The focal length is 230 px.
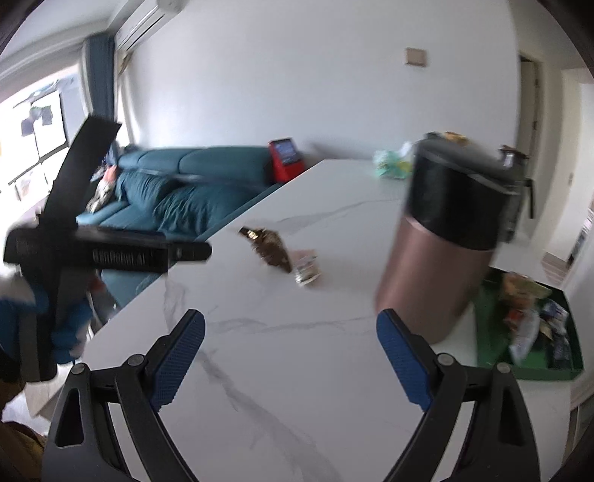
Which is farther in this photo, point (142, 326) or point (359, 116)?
point (359, 116)

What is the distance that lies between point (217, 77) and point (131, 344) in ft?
4.978

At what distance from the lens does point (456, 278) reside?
20.8 centimetres

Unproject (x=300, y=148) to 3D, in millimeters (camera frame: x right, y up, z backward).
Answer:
(18, 492, -1169)

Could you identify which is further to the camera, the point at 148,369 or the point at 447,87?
the point at 447,87

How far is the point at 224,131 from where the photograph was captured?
53.73 inches

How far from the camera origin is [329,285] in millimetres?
374

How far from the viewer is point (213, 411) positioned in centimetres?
20.6

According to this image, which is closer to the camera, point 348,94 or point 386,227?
point 386,227

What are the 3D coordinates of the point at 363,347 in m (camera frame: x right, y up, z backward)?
(0.089, -0.142, -0.279)

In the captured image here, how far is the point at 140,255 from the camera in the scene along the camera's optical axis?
0.112 metres

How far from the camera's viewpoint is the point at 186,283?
38.2cm

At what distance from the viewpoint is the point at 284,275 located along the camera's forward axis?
395mm

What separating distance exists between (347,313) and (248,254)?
0.223m

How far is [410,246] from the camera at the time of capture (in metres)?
0.234

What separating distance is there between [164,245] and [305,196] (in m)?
0.550

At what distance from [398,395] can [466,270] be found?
167 mm

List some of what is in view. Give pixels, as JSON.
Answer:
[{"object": "green tray", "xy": [490, 356]}]
